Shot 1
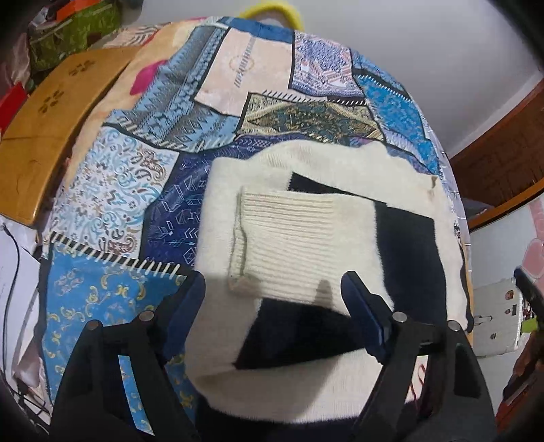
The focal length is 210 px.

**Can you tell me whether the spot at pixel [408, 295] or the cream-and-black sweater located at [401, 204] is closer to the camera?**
The nearer one is the spot at pixel [408, 295].

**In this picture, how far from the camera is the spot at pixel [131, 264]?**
Maybe 158 millimetres.

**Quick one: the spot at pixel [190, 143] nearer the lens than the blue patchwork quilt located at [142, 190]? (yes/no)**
No

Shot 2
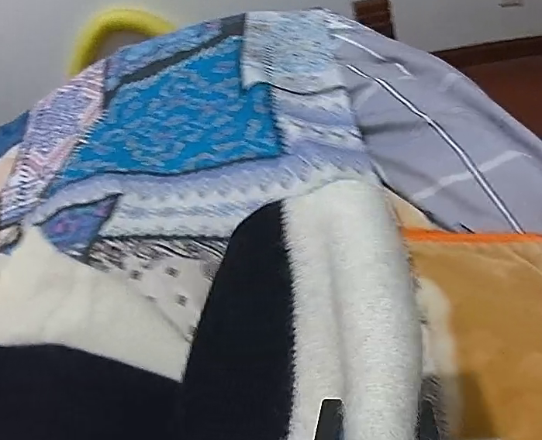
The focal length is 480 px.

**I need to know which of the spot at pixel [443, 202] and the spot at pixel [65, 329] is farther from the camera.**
I think the spot at pixel [443, 202].

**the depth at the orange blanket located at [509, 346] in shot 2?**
244 millimetres from the camera.

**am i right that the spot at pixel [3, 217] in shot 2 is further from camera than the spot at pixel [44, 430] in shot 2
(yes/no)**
Yes

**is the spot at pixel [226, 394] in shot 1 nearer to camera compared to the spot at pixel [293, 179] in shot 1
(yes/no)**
Yes

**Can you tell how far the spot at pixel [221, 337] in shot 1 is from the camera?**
About 113 millimetres.

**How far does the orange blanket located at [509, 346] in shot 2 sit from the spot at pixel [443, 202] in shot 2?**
Just about 161 millimetres.

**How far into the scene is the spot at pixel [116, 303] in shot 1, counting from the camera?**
The spot at pixel [116, 303] in shot 1 sits about 137 millimetres away.

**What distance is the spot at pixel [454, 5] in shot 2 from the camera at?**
It's 1417 millimetres away.

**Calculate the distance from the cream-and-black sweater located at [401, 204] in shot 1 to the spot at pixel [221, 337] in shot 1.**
roughly 213 millimetres

